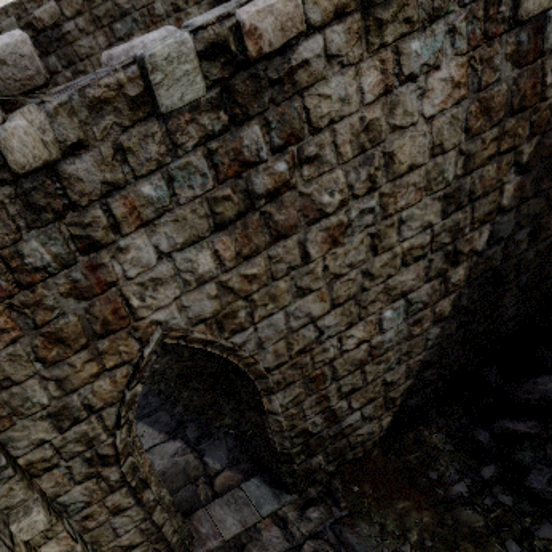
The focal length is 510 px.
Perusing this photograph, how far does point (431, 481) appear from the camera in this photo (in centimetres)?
768

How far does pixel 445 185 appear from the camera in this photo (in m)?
6.32

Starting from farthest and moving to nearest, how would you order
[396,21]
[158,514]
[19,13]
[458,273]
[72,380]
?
[19,13], [458,273], [158,514], [396,21], [72,380]

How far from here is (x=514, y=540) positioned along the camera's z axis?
22.5 ft

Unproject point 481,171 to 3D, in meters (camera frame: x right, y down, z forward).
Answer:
(2.24, -1.12, 6.51)

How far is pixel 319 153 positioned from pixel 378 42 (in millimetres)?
1035

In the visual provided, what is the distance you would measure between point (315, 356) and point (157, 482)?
2629 millimetres

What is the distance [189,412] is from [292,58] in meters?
7.00

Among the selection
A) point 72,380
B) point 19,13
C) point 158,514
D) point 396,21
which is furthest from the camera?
point 19,13

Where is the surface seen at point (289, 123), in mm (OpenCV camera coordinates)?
(77, -1343, 4942)

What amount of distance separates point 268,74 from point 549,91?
11.4 feet

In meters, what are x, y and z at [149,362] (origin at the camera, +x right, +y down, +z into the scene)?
(-1.34, 0.92, 5.15)

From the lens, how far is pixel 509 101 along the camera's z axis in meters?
6.20

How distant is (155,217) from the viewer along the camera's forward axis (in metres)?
4.58

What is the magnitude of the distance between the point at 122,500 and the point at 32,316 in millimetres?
2850

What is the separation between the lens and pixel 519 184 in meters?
6.97

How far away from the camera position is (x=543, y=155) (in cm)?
694

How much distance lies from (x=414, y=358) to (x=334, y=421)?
57.3 inches

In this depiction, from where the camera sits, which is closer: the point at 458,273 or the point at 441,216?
the point at 441,216

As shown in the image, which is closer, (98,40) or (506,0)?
(506,0)

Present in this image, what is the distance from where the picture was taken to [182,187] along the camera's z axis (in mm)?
4608

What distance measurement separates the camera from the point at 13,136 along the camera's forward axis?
362 cm

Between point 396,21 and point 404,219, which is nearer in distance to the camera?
point 396,21
